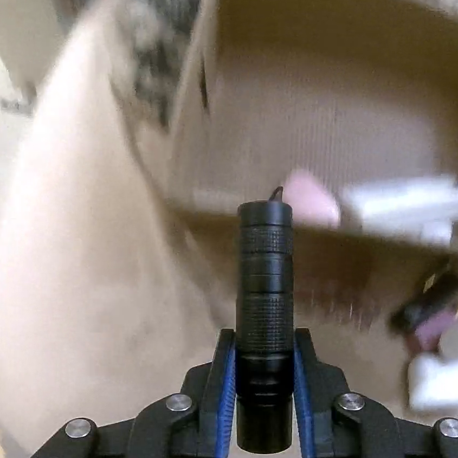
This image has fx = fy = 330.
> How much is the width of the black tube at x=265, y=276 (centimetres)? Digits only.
1.9
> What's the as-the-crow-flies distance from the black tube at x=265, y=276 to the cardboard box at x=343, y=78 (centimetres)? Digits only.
25.6
